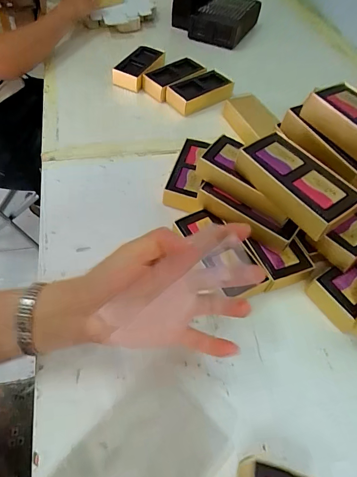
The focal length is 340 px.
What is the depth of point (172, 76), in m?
0.618
